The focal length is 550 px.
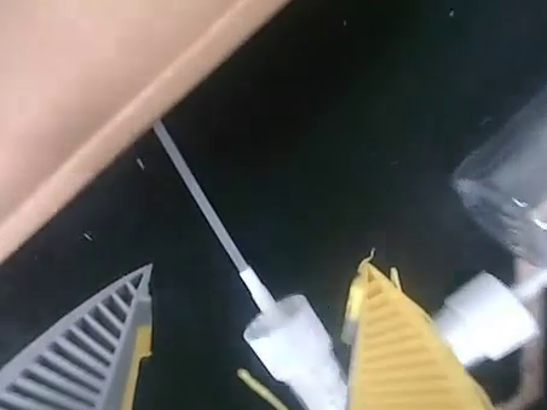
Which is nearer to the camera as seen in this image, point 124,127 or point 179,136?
point 124,127

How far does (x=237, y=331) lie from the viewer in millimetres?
188

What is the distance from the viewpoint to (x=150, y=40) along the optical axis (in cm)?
17.6

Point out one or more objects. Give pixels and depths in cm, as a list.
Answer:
- box wall (109, 142): 12.3 cm

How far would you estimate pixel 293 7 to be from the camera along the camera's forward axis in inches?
7.09

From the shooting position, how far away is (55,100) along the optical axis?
0.173 m

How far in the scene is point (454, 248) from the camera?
0.195m

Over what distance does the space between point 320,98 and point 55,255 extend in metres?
0.103

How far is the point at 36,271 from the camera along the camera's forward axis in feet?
0.581

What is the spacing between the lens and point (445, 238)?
0.636ft

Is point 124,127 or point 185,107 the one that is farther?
point 185,107

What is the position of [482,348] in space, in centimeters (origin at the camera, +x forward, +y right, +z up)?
(19.1, 6.9, -4.8)

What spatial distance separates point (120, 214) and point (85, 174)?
5.8cm

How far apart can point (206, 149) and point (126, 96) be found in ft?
0.103

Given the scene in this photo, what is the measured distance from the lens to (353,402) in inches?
3.58

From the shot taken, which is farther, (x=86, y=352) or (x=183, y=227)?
(x=183, y=227)

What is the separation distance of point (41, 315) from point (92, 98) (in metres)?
0.075

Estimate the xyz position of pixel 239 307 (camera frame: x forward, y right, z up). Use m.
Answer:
(0.188, -0.012, -0.035)
